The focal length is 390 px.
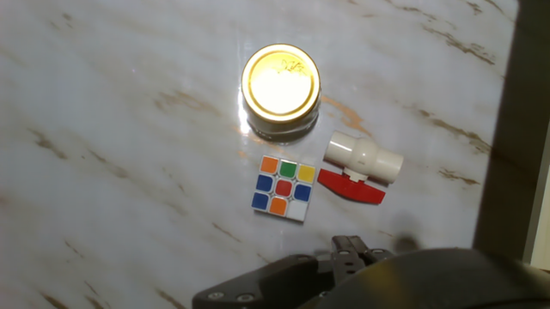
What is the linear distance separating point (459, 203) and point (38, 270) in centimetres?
46.6

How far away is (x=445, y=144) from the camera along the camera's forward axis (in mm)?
430

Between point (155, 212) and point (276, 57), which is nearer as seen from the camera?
point (276, 57)

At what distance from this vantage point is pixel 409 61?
1.426ft

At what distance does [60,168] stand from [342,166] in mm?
312

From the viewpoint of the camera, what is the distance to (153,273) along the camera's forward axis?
1.395 ft

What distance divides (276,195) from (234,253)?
97 mm

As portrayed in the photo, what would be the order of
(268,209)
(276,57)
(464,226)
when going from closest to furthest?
(276,57) < (268,209) < (464,226)

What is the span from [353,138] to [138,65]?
251 millimetres

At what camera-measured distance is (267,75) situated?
1.137 feet

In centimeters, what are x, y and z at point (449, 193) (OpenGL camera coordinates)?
(18.5, -4.1, -42.7)

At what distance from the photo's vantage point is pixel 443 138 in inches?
16.95

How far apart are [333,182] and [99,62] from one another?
0.961 ft

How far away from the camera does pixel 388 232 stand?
426 mm

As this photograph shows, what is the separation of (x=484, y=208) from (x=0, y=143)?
539 mm

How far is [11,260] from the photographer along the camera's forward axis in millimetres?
427

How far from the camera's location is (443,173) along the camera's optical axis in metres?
0.429

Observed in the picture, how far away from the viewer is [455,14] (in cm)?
43.7

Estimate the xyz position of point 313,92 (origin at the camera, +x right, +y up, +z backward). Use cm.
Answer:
(2.9, 5.7, -34.7)

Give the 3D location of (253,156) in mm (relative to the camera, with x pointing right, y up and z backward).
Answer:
(-29, -1, -431)

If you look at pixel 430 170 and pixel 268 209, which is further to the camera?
pixel 430 170

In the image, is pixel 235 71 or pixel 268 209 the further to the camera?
pixel 235 71

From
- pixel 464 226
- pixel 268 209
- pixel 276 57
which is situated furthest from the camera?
pixel 464 226
